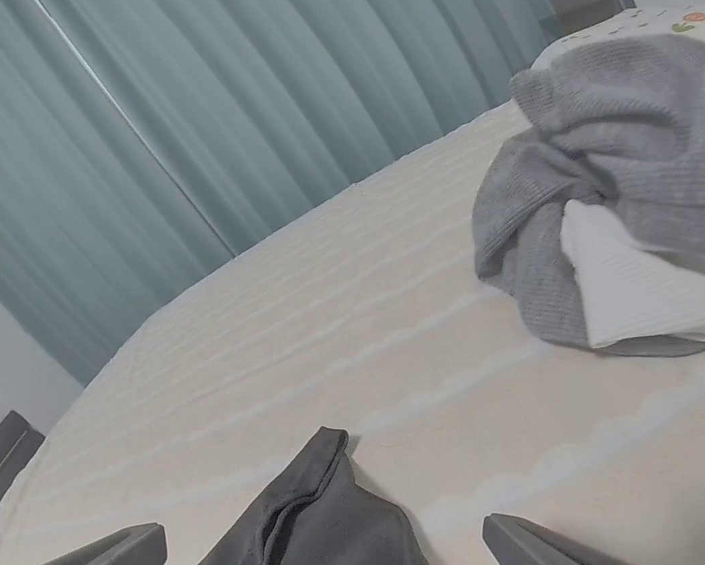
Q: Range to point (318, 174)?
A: That's 137.1 centimeters.
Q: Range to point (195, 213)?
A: That's 143.1 centimeters.
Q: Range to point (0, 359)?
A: That's 149.6 centimeters.
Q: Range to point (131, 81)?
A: That's 118.4 centimeters.
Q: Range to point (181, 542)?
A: That's 19.3 centimeters.
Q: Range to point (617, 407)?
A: That's 13.7 centimeters.
